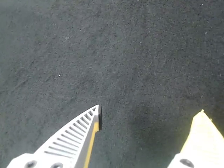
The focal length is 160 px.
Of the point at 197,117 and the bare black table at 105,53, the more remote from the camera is the bare black table at 105,53.
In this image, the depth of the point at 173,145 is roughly 0.155 meters.
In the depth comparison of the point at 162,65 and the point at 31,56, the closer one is the point at 162,65.
